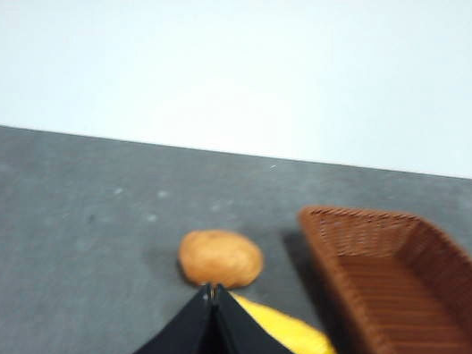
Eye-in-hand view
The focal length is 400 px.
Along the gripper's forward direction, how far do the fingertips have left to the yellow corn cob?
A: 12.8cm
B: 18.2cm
B: 18.2cm
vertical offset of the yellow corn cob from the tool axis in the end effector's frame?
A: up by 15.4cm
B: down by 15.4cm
B: down by 15.4cm
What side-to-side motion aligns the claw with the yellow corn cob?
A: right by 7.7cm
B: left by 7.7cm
A: right by 7.7cm
